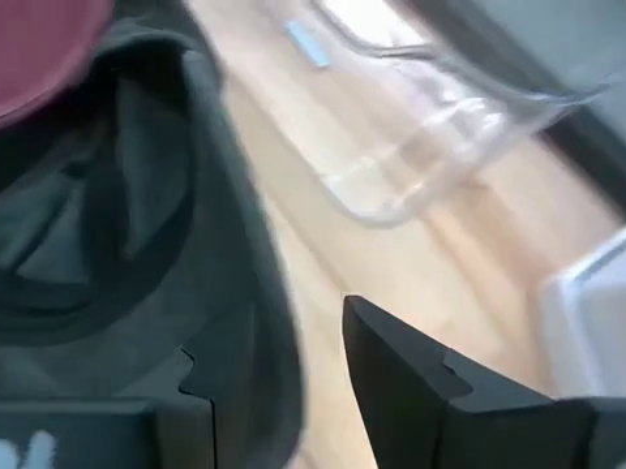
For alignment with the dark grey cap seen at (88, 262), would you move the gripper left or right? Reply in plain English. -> Left!
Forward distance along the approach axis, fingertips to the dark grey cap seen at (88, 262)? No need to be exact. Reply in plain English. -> 7 cm.
